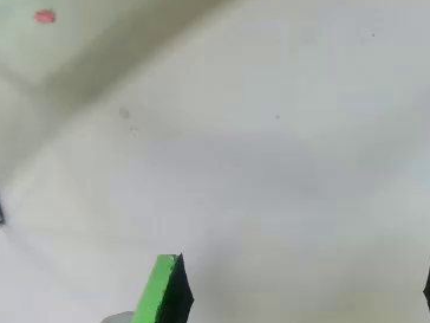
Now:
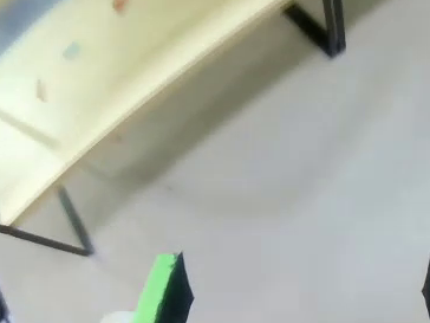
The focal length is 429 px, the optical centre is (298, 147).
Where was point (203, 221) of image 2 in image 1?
[188, 188]
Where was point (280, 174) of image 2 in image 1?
[351, 108]
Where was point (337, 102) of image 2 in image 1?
out of view
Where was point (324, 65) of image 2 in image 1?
out of view
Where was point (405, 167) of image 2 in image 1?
out of view
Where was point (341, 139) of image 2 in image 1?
out of view
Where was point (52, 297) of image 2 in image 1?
out of view
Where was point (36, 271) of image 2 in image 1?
out of view
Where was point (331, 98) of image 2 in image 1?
out of view
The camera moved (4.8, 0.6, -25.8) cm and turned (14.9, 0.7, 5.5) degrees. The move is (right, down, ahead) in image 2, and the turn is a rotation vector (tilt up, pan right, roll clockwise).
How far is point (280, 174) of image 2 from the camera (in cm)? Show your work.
Match in image 1: (351, 108)
Lens distortion: small
With the camera's turn undone = (351, 108) rotated by (-14.9, -0.7, -5.5) degrees = (348, 215)
Disparity in x = 348 - 280 = 68 px
Pixels from centre = 348 - 298 = 50 px
Depth = (focal length × move right - pixels from centre × move ahead) / disparity = (429 × 4.8 - 50 × (-25.8)) / 68 = (2059.2 - (-1290)) / 68 = 3349.2 / 68 = 49.3 cm
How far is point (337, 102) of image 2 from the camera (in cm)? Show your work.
Match in image 1: out of view, so can't triangulate
Depth by eye ≈ 51.3 cm
